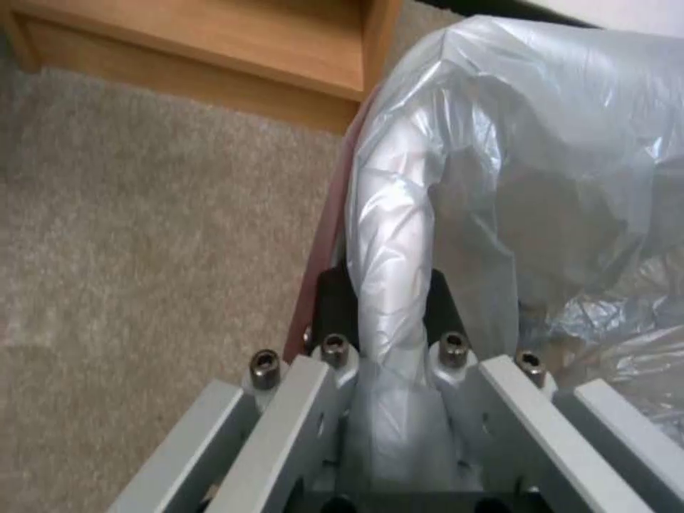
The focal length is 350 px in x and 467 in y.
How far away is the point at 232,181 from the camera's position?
401 mm

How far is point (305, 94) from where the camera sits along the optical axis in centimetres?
41.1

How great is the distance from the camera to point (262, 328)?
0.350 metres

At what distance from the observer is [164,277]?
0.344m

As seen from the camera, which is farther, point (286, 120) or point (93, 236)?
point (286, 120)

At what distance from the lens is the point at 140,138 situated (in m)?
0.391

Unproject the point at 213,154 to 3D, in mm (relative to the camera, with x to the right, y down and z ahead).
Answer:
(-152, -89, 406)

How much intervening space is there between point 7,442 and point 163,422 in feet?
0.362

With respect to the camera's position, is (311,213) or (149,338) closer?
(149,338)

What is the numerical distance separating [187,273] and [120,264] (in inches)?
2.46

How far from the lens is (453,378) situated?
0.096 m

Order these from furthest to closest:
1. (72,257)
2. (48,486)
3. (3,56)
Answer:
(3,56)
(72,257)
(48,486)

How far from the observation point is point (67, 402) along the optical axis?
287 millimetres

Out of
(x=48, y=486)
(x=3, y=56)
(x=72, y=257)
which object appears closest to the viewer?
(x=48, y=486)

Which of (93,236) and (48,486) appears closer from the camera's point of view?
(48,486)

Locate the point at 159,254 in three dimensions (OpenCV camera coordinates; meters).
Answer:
(-0.187, -0.001, 0.351)

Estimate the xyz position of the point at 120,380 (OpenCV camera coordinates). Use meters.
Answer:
(-0.196, 0.083, 0.303)

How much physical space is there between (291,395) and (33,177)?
41.0 cm

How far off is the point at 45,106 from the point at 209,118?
0.557 ft

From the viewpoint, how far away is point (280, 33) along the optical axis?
40.6cm

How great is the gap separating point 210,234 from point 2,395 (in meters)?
0.192

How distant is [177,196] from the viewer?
37.8 centimetres

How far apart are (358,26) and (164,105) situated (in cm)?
24.9
